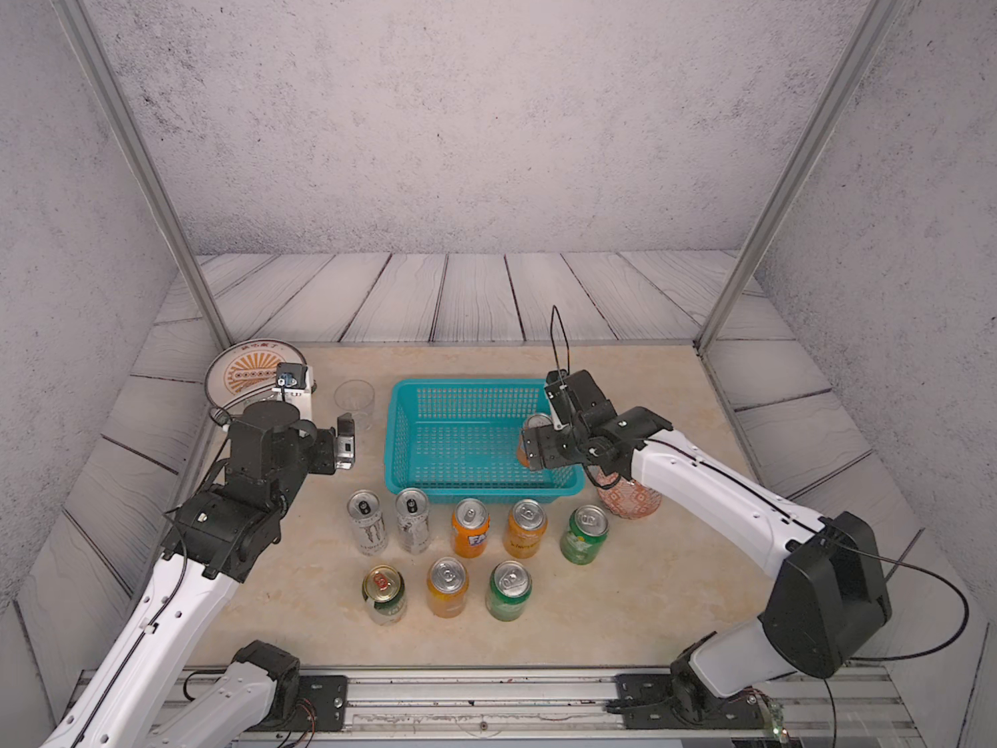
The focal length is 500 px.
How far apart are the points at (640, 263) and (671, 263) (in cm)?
6.7
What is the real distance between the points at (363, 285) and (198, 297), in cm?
36.7
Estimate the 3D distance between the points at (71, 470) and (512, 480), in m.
0.734
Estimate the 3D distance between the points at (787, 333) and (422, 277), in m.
0.741
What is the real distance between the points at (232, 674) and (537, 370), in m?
0.842
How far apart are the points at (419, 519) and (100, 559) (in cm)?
51.7
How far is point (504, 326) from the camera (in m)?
1.230
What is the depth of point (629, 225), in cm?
103.4
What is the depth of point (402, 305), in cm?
117.7
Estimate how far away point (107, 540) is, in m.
0.823
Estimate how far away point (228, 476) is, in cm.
50.9
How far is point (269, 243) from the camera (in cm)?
106.1
